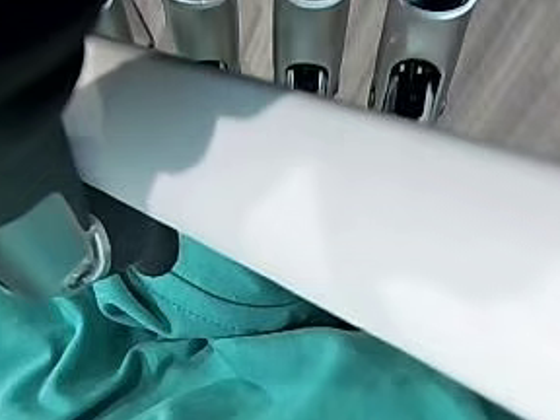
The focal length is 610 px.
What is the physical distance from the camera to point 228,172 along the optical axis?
77 mm

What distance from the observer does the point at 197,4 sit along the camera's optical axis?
0.121m

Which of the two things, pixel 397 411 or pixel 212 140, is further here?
pixel 397 411

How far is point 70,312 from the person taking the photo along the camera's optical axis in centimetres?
14.4

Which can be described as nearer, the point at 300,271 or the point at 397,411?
the point at 300,271

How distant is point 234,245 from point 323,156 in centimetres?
1.6

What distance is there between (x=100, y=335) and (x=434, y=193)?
0.102 metres

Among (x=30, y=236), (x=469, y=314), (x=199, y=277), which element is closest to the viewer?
(x=469, y=314)

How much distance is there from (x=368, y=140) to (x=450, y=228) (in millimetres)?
14

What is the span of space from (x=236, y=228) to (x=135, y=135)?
2.1 cm

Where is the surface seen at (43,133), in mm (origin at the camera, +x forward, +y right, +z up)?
(72, -27, 9)

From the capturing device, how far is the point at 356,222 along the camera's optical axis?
67 mm

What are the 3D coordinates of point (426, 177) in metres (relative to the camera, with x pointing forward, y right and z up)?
(0.065, 0.015, 0.003)

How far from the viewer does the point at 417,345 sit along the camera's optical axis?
67 millimetres

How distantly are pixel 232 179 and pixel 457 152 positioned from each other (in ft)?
0.088

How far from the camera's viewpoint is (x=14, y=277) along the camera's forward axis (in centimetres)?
8.8

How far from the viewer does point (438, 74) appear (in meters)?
0.122

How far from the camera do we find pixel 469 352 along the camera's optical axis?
63mm

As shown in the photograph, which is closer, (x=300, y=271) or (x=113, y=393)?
(x=300, y=271)

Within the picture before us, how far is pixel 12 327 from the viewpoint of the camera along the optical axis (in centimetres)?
14.9

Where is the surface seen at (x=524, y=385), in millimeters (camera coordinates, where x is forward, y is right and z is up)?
(60, 24, -18)

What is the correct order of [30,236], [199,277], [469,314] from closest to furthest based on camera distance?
[469,314] < [30,236] < [199,277]

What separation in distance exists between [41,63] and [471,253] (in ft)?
0.155
